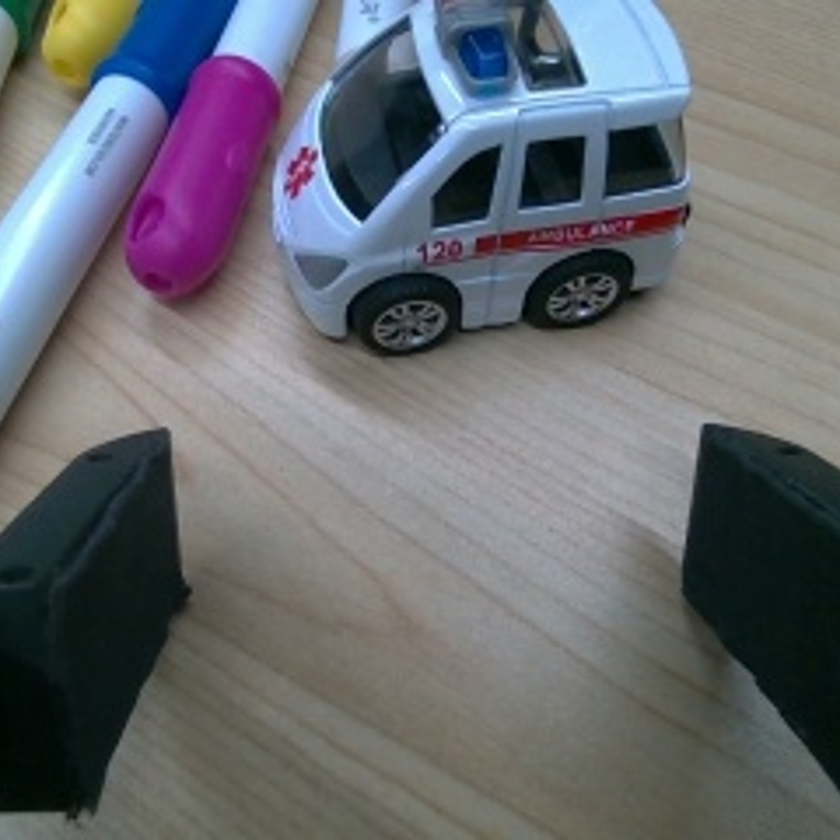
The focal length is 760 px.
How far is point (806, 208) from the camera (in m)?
0.141
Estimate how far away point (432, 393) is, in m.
0.121
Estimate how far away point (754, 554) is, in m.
0.076
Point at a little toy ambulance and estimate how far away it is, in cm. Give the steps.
Pixel: (481, 180)
Edge pixels: (274, 176), (687, 176)
Apparent span = 687 − 274 = 413 px
Physical span ≈ 6.1 cm
Depth = focal length × physical span ÷ apparent span = 760 × 6.1 ÷ 413 = 11.2 cm
